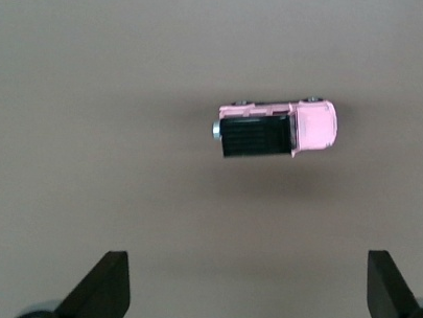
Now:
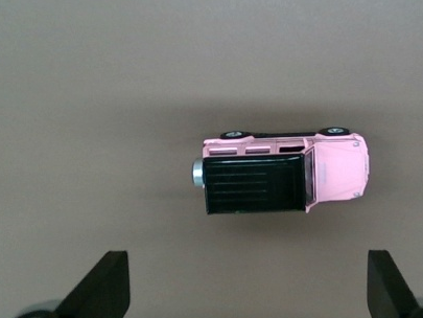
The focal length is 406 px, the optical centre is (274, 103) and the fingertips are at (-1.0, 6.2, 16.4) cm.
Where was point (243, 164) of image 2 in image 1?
[248, 123]
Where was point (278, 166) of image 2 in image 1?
[272, 124]
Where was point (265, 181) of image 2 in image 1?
[263, 134]
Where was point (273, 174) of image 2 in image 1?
[268, 129]
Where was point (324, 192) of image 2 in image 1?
[304, 143]
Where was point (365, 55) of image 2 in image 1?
[333, 44]
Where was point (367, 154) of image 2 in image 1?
[335, 115]
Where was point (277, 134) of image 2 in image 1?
[272, 102]
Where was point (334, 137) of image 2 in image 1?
[311, 104]
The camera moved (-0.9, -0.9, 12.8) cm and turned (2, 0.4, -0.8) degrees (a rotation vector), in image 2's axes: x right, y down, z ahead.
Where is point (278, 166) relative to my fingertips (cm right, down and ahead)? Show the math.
Same point in image 1: (272, 124)
Lens distortion: small
With the camera's turn undone = (272, 124) rotated by (-2, -0.4, 0.8) degrees = (269, 138)
Disparity in y = 138 − 166 = -28 px
Pixels from centre = 138 − 103 = 35 px
Depth = (focal length × move down − pixels from centre × move ahead) / disparity = (406 × (-0.9) − 35 × 12.8) / (-28) = (-365.4 − 448) / (-28) = -813.4 / (-28) = 29.1 cm
Right of the camera = (x − centre x) × depth / focal length = (278 − 274) × 29.1 / 406 = 0.3 cm
Down from the camera = (y − centre y) × depth / focal length = (166 − 103) × 29.1 / 406 = 4.5 cm
Offset = (right, down, depth) − fingertips = (0.3, 4.5, 29.1) − (-1.0, 6.2, 16.4) = (1.3, -1.7, 12.7) cm
Is that point where the fingertips would close? no
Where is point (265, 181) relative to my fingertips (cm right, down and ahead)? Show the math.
Same point in image 1: (263, 134)
Lens distortion: small
With the camera's turn undone = (263, 134) rotated by (-2, -0.4, 0.8) degrees = (260, 148)
Disparity in y = 148 − 181 = -33 px
Pixels from centre = 148 − 103 = 45 px
Depth = (focal length × move down − pixels from centre × move ahead) / disparity = (406 × (-0.9) − 45 × 12.8) / (-33) = (-365.4 − 576) / (-33) = -941.4 / (-33) = 28.5 cm
Right of the camera = (x − centre x) × depth / focal length = (265 − 274) × 28.5 / 406 = -0.6 cm
Down from the camera = (y − centre y) × depth / focal length = (181 − 103) × 28.5 / 406 = 5.5 cm
Offset = (right, down, depth) − fingertips = (-0.6, 5.5, 28.5) − (-1.0, 6.2, 16.4) = (0.4, -0.7, 12.1) cm
Is that point where the fingertips would close? no
